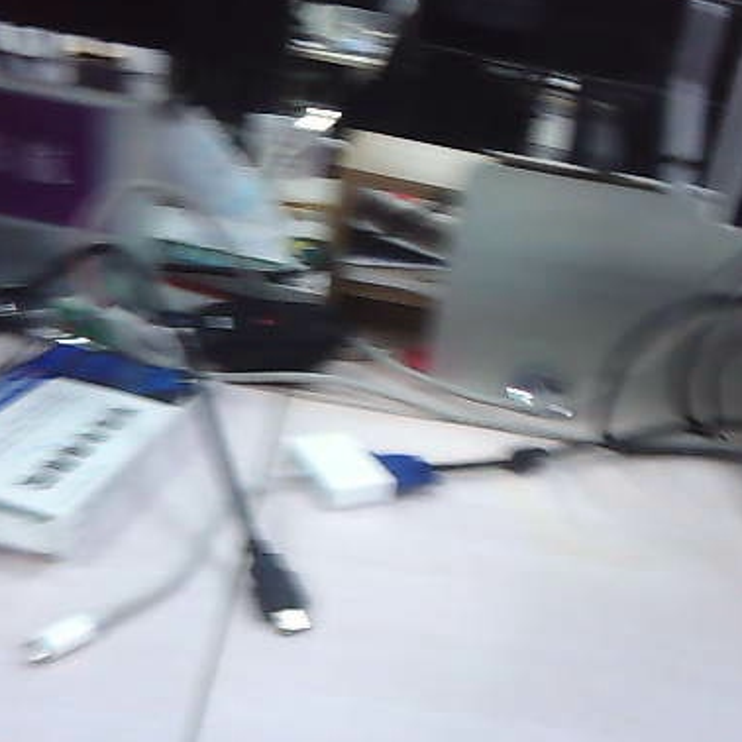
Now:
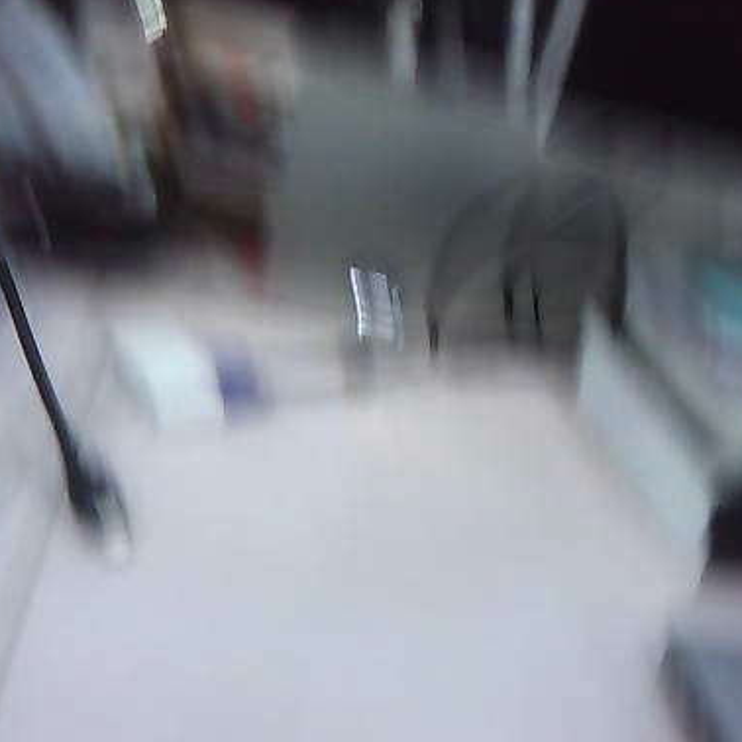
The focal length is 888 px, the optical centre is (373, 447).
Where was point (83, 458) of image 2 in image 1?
[263, 547]
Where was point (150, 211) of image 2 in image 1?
[327, 317]
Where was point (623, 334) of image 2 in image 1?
out of view
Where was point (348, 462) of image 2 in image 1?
[518, 559]
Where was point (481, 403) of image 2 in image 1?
[656, 504]
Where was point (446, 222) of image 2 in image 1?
[616, 323]
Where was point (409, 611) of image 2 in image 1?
[586, 717]
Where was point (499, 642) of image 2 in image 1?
out of view
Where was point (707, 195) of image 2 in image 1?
out of view
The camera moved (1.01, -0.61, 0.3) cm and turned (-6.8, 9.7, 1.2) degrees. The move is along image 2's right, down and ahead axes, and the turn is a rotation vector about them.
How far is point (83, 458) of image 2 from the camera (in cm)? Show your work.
Match in image 1: (263, 547)
Lens distortion: small
Without the rotation = (263, 547) rotated by (6.8, -9.7, -1.2) degrees = (108, 447)
Shift in x = 108 - 83 = 25 px
Pixels from centre = 108 - 373 = -265 px
Depth = (focal length * move right - pixels from centre * move ahead) / shift = (888 * 1.01 - (-265) * 0.3) / 25 = (896.88 - (-79.5)) / 25 = 976.38 / 25 = 39.1 cm
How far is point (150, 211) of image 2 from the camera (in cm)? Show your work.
Match in image 1: (327, 317)
Lens distortion: small
Without the rotation = (327, 317) rotated by (6.8, -9.7, -1.2) degrees = (166, 205)
Shift in x = 166 - 150 = 16 px
Pixels from centre = 166 - 373 = -207 px
Depth = (focal length * move right - pixels from centre * move ahead) / shift = (888 * 1.01 - (-207) * 0.3) / 16 = (896.88 - (-62.1)) / 16 = 958.98 / 16 = 59.9 cm
